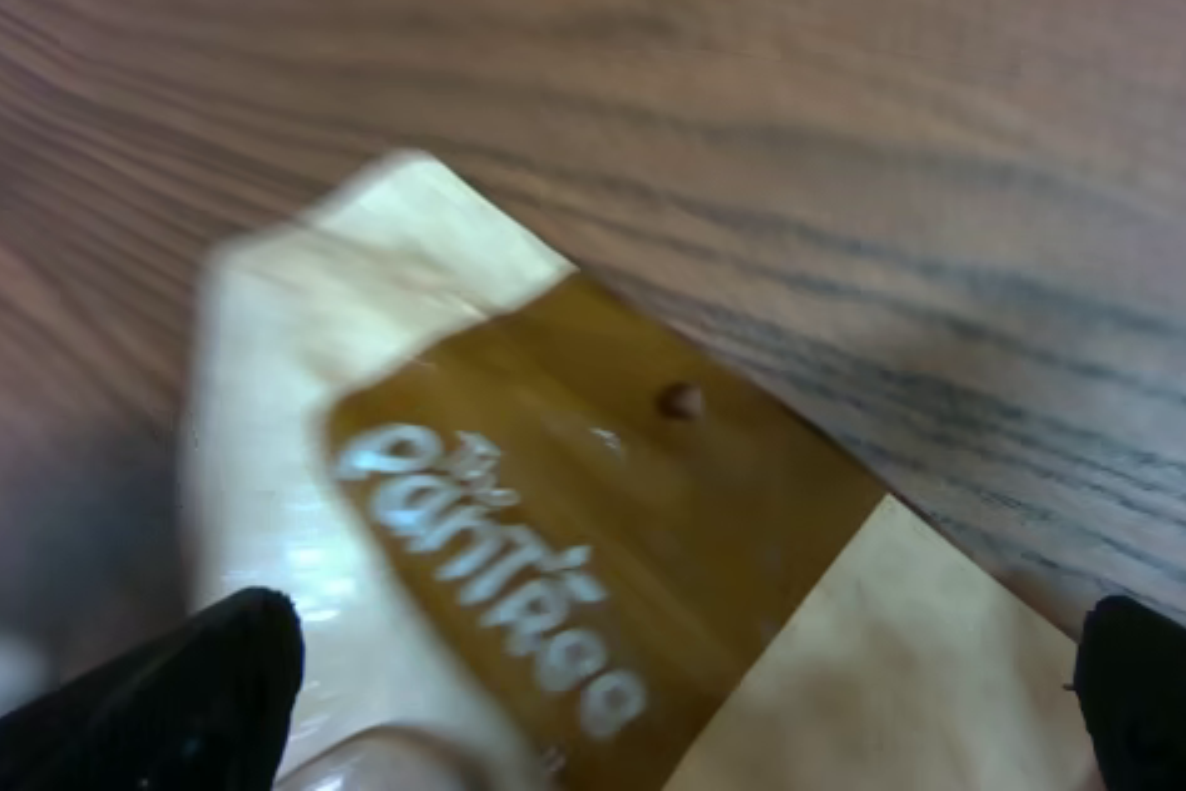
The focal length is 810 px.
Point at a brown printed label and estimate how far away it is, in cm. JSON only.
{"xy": [614, 511], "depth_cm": 14.5}
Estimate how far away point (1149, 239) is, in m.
0.13
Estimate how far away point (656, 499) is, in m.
0.14
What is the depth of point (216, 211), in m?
0.19
